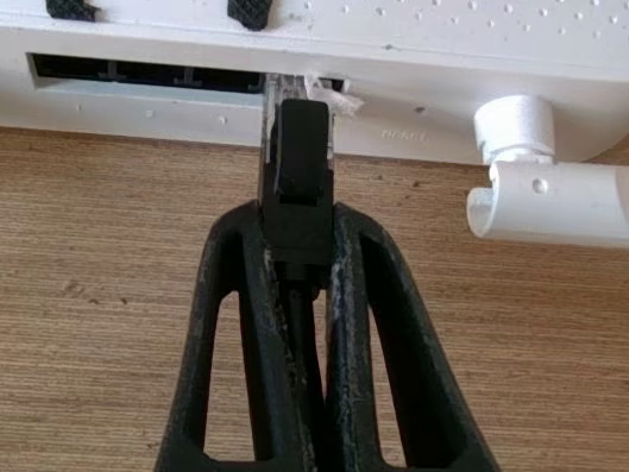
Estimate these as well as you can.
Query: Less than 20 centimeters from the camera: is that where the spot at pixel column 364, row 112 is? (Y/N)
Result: Y
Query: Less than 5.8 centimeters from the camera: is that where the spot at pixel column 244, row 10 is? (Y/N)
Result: N
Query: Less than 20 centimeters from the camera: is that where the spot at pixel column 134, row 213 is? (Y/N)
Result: Y
